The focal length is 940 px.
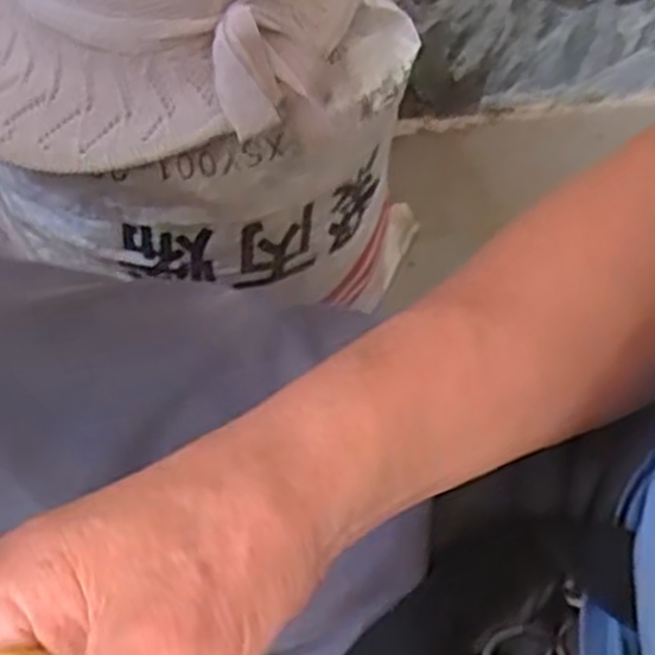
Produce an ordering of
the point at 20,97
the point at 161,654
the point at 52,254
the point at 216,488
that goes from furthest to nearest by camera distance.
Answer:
the point at 52,254 > the point at 20,97 > the point at 216,488 > the point at 161,654

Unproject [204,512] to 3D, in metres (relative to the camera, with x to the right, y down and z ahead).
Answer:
(-0.030, 0.045, 0.233)

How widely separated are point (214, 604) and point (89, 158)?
0.387 metres

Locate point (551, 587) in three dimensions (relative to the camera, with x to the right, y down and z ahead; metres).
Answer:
(0.082, 0.095, 0.362)

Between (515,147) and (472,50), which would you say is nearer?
(472,50)

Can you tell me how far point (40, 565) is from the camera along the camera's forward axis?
0.729ft

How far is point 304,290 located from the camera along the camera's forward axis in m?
0.714

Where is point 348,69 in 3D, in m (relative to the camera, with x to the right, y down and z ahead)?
(0.014, -0.172, 0.620)

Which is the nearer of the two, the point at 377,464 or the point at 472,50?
the point at 377,464

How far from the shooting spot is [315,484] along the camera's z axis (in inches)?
9.87

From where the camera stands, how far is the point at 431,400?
0.278m

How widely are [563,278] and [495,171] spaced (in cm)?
88.4

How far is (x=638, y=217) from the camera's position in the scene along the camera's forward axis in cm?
33.8

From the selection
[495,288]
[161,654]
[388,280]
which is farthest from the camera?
[388,280]

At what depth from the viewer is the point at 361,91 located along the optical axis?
62.7 cm

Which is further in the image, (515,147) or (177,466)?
(515,147)

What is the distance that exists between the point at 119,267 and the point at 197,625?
468 millimetres

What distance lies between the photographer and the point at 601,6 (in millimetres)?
1053

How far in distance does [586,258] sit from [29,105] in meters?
0.385

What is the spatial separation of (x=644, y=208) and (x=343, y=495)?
162mm

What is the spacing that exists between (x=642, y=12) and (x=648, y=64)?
8.4 cm

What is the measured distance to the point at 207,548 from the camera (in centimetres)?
22.7

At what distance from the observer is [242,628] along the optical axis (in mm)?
223
